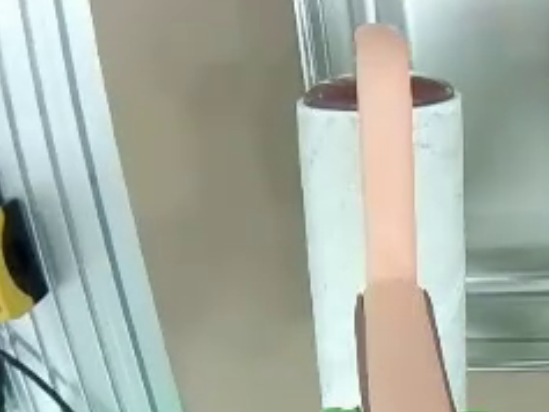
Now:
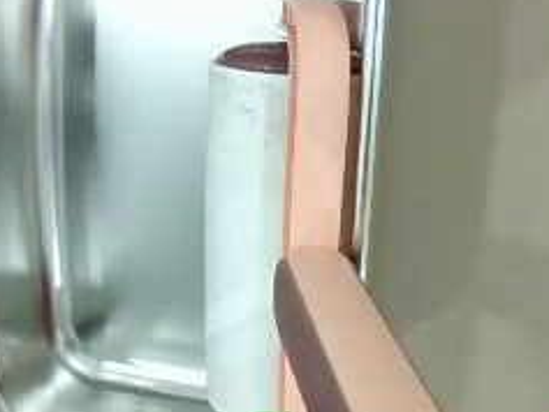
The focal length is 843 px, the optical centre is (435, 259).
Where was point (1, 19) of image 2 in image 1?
[334, 15]
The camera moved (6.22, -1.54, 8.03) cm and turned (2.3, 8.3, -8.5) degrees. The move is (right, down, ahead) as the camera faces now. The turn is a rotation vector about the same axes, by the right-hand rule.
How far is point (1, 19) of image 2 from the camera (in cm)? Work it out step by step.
Same point in image 1: (334, 15)
Lens distortion: too large to triangulate
Depth ≈ 22.5 cm
